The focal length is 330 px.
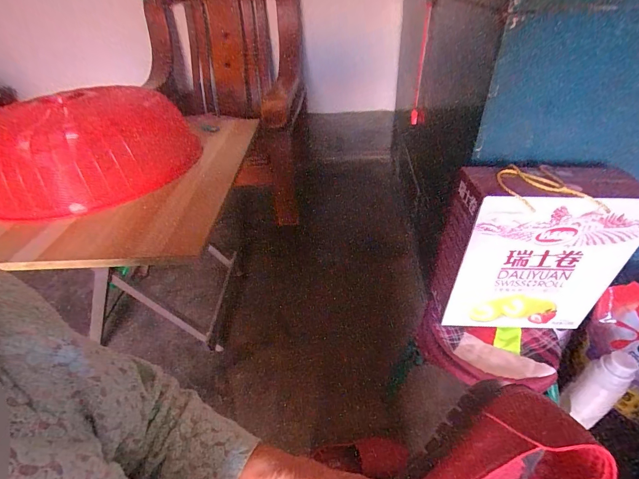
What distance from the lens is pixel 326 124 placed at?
1.474m

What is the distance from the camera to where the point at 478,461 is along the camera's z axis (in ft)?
0.691

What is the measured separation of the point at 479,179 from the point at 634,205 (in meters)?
0.230

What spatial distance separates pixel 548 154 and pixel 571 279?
0.241 meters

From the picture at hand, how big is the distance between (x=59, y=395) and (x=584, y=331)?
3.235 ft

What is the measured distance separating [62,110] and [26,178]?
0.545 feet

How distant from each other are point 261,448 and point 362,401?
0.654 metres

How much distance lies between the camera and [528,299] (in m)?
0.628

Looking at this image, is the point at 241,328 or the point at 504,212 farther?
the point at 241,328

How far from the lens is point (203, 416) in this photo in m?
0.340

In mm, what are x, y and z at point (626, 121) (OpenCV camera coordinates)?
(546, -208, 582)

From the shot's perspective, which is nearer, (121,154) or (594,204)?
(594,204)

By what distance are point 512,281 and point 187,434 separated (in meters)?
0.585

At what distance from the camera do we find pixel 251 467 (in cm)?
30.3

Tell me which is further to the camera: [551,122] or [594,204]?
[551,122]

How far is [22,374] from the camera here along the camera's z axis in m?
0.198

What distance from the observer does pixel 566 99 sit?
0.572 m

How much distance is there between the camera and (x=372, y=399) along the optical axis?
0.909 metres

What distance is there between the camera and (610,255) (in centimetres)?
55.7

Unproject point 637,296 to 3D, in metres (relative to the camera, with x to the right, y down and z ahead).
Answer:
(0.659, 0.118, 0.663)

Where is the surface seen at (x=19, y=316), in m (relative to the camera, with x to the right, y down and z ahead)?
(-0.183, 0.047, 0.199)

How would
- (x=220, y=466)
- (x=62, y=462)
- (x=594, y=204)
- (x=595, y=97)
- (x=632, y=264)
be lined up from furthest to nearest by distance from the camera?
1. (x=632, y=264)
2. (x=595, y=97)
3. (x=594, y=204)
4. (x=220, y=466)
5. (x=62, y=462)

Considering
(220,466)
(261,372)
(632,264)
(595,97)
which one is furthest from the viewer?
(261,372)
